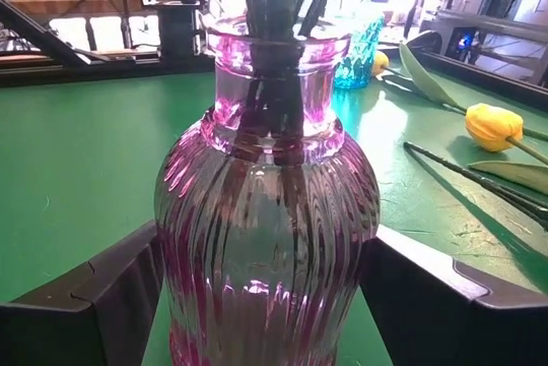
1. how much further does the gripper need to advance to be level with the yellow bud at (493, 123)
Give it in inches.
6.8 inches
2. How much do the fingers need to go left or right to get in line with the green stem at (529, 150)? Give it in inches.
right 8.6 inches
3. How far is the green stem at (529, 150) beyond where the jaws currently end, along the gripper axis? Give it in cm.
15.0 centimeters
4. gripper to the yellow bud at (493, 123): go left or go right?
right
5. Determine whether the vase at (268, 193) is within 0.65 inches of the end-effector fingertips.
no
